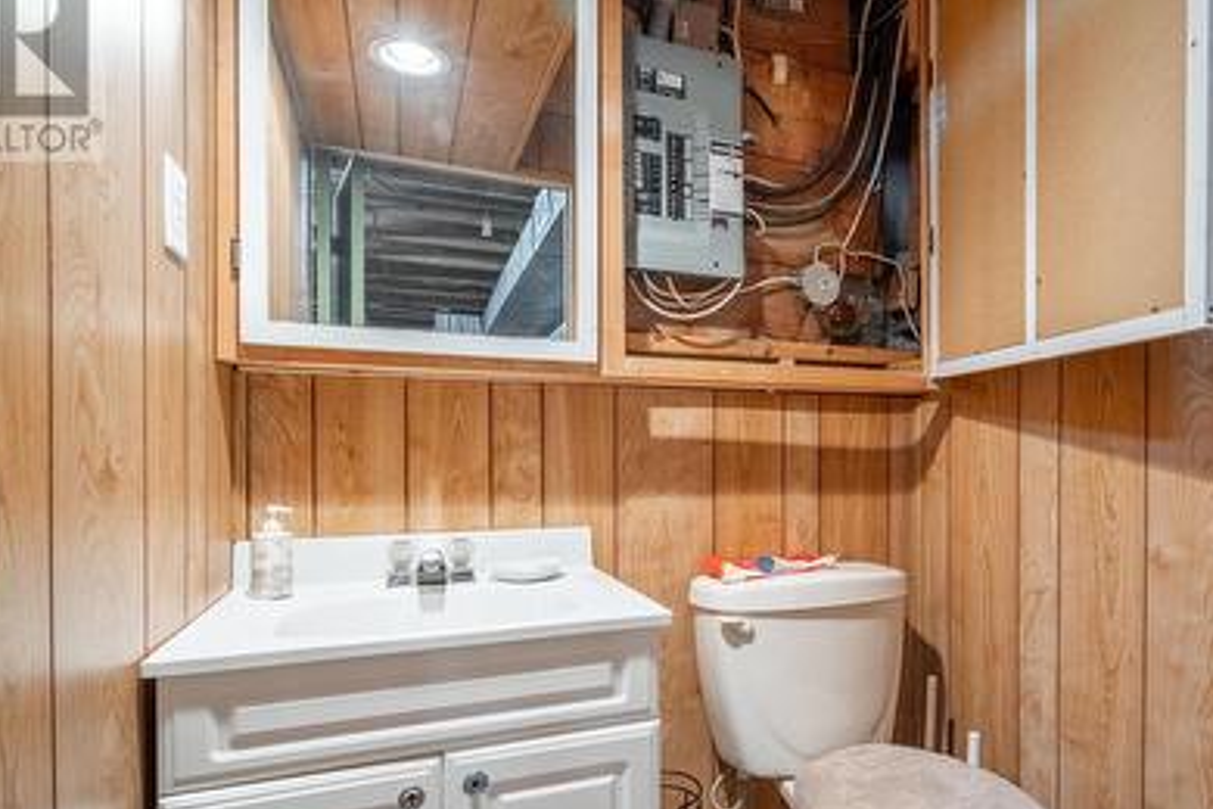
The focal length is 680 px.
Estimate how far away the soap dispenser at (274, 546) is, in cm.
109.4
